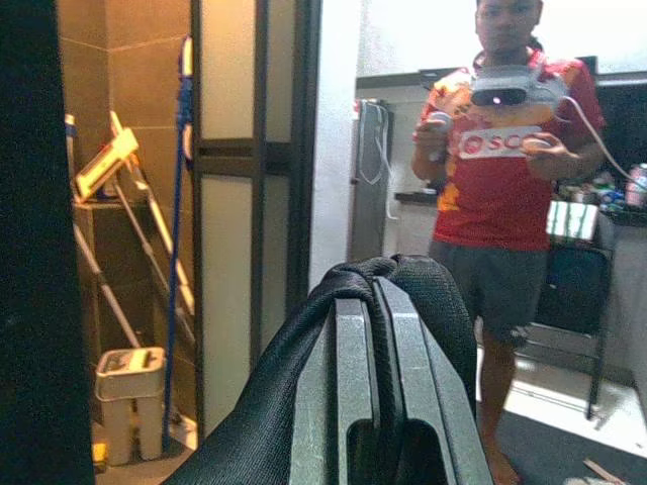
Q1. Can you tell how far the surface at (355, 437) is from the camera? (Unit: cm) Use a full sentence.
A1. The z-distance from the camera to the surface at (355, 437) is 6.6 centimeters.

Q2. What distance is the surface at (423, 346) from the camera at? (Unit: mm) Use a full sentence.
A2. The surface at (423, 346) is at a depth of 81 millimeters.

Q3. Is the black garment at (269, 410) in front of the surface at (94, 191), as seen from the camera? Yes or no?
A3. Yes.

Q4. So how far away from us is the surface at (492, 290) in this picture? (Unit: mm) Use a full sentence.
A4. The distance from the camera to the surface at (492, 290) is 1111 millimeters.

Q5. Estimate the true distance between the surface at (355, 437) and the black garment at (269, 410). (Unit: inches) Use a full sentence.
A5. The surface at (355, 437) and the black garment at (269, 410) sit about 0.7 inches from each other.

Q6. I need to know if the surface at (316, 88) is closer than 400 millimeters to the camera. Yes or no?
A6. No.

